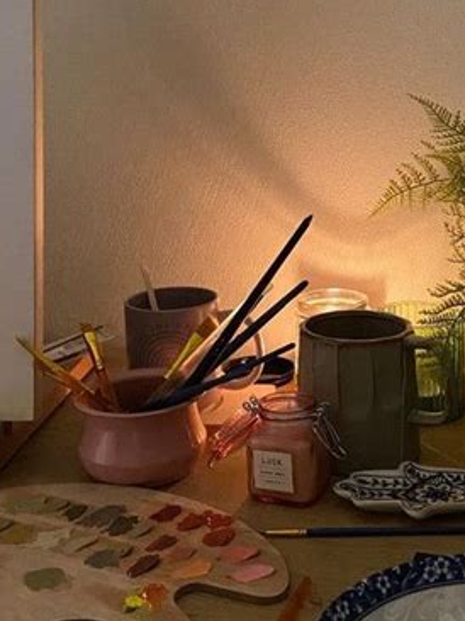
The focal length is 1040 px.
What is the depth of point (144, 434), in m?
0.81
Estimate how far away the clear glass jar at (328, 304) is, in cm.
100.3
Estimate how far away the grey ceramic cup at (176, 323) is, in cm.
92.7
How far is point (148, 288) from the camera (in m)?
0.95
